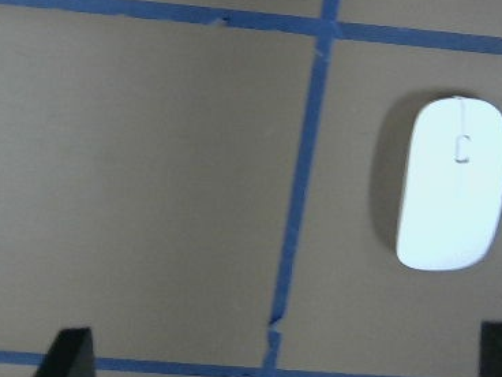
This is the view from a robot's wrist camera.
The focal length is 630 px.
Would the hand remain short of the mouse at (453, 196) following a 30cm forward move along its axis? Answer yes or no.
No.
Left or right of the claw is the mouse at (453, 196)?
Right.
